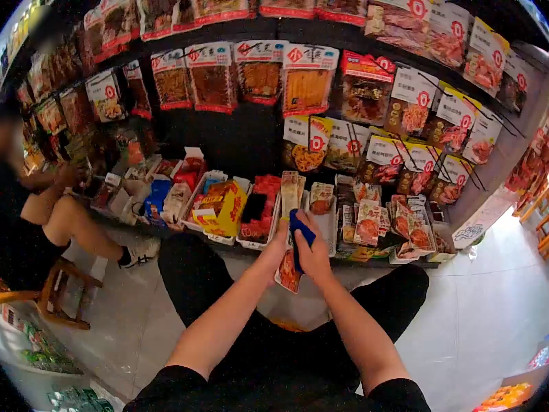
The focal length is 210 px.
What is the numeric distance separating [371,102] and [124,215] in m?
1.130

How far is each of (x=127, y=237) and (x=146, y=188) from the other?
258 mm

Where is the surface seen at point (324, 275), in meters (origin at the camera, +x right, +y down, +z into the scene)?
(0.100, 0.139, 0.398)

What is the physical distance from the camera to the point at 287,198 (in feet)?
2.945

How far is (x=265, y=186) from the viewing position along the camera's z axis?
0.864 m

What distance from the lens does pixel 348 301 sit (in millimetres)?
351

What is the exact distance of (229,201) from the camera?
2.439 ft

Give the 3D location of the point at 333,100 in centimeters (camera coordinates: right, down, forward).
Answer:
(19.5, -34.5, 61.3)

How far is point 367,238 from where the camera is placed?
681 millimetres

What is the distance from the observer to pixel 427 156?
686 mm

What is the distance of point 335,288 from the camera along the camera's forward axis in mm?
370

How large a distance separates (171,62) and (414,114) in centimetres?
85.6

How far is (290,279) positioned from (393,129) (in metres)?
0.613

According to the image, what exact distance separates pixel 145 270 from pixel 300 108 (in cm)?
100.9

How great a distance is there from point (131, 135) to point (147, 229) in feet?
1.428

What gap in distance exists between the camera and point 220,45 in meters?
0.479

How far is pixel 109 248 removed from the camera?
81.3 centimetres

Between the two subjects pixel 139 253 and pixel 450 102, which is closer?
pixel 450 102

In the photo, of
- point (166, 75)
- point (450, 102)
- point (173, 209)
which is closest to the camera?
point (450, 102)

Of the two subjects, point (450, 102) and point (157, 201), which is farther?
point (157, 201)

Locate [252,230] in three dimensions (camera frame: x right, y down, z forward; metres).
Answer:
(-0.078, 0.088, 0.755)

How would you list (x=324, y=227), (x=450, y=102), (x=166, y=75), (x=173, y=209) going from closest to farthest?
(x=450, y=102), (x=166, y=75), (x=173, y=209), (x=324, y=227)
